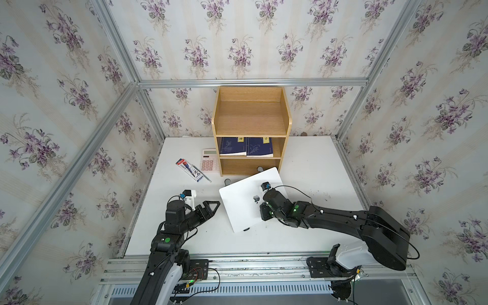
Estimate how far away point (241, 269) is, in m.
0.759
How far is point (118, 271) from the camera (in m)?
0.753
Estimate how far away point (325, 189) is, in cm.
99.4
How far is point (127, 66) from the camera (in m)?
0.869
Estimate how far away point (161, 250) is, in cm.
54.6
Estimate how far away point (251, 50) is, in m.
0.884
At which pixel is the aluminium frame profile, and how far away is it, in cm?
(137, 85), 94.1 cm
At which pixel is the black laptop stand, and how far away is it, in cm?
(227, 182), 87.0 cm
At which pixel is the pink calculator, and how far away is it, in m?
(209, 163), 1.067 m
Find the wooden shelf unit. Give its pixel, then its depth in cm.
(252, 125), 83.5 cm
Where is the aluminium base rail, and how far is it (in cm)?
(230, 276), 73.3 cm
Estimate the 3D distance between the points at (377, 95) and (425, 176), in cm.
45.1
